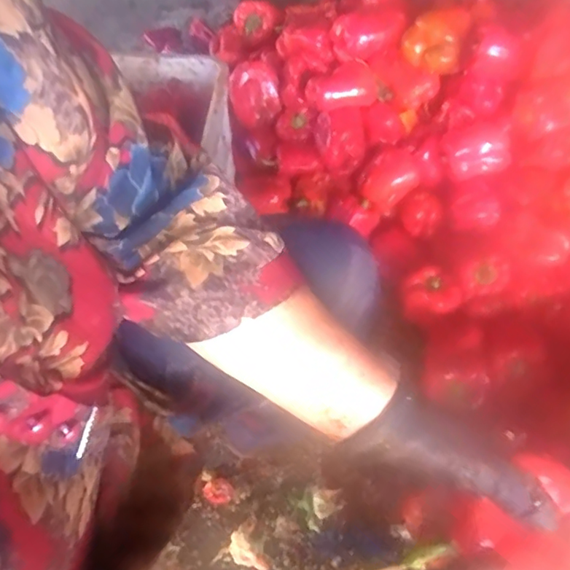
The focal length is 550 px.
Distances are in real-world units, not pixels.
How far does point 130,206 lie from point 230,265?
7.2 centimetres

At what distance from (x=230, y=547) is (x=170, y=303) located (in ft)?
1.593

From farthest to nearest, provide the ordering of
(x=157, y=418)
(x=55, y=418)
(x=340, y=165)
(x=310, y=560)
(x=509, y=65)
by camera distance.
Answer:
(x=340, y=165), (x=509, y=65), (x=310, y=560), (x=157, y=418), (x=55, y=418)

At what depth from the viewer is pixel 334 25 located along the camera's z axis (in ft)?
3.069

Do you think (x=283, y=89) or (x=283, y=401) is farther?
(x=283, y=89)

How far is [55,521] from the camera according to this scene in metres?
0.249

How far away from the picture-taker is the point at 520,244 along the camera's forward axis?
2.622 feet

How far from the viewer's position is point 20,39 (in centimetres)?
19.7

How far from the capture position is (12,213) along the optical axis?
0.218m

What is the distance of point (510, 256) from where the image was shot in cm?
80.8

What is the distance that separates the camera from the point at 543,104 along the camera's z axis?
31.15 inches

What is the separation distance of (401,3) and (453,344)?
0.570m

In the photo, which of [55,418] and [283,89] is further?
[283,89]

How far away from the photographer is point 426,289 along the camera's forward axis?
2.714 ft

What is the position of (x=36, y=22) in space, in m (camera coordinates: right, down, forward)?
(-0.092, -0.097, 0.203)

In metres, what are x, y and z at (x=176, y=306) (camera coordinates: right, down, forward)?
(-0.065, 0.013, 0.332)

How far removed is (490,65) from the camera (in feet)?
2.737

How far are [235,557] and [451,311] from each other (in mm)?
442

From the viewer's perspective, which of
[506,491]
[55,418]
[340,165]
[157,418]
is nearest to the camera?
[55,418]

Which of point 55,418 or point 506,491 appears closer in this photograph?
point 55,418

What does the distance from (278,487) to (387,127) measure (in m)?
0.600

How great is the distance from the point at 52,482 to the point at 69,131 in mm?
157

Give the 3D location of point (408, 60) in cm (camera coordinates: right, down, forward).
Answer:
(20.3, -36.7, 90.2)
